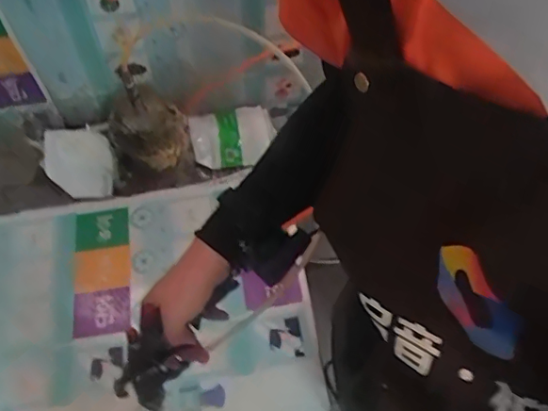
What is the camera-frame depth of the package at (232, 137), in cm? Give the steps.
Opposite edges: (189, 132), (276, 132)
Physical size across the line of sight ≈ 15.8 cm
Size in pixels = 276 - 189 = 87 px
Focal length ≈ 550 px
Distance = focal length × physical size / size in pixels = 550 × 15.8 / 87 = 99.9 cm
